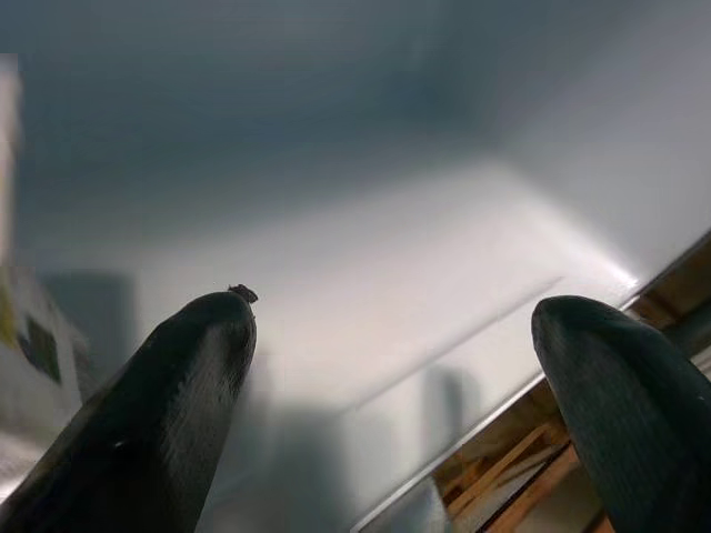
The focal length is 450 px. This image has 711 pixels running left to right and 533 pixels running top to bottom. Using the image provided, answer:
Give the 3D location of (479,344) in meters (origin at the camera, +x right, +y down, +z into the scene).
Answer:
(0.054, 0.036, 0.203)

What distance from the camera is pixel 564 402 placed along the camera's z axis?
9.1 centimetres

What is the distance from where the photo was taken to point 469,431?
0.577 ft

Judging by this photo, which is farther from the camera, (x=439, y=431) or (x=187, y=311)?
(x=439, y=431)

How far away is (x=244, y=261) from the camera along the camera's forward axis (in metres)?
0.197

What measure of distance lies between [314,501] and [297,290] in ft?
0.277

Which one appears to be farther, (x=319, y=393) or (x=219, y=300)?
(x=319, y=393)

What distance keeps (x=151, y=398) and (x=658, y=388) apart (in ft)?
0.237

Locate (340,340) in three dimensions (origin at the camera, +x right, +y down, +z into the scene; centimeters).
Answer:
(-0.8, 3.1, 18.5)

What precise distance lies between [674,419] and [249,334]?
0.076 m

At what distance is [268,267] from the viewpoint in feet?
0.653

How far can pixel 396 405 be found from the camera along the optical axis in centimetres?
17.3

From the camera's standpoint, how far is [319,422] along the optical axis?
0.160m

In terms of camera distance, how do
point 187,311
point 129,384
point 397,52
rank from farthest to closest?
1. point 397,52
2. point 187,311
3. point 129,384

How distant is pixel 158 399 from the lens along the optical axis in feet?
0.203

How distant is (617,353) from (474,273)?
16.0 centimetres

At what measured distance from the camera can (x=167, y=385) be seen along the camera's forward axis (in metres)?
0.064

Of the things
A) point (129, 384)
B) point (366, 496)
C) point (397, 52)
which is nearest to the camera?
point (129, 384)

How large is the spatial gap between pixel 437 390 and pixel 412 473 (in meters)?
0.036

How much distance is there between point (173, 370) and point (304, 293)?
12.9 cm

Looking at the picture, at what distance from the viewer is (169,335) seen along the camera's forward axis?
0.075 meters

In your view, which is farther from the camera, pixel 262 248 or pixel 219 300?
pixel 262 248

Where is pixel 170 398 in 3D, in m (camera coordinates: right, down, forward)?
(-0.027, 0.019, 0.063)
